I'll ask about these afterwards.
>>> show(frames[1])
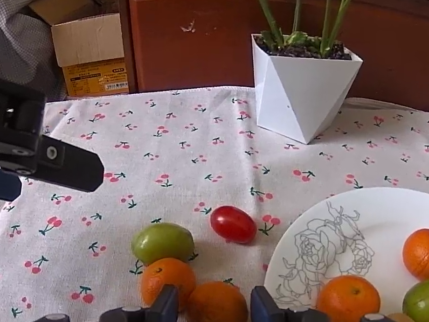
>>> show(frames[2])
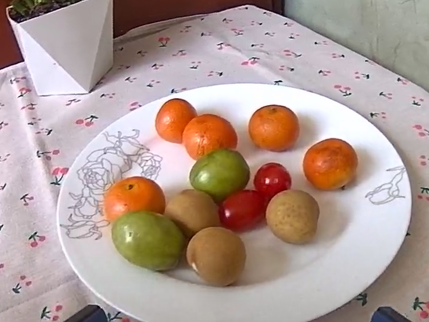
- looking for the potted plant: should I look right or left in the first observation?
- right
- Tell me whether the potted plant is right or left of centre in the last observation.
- left
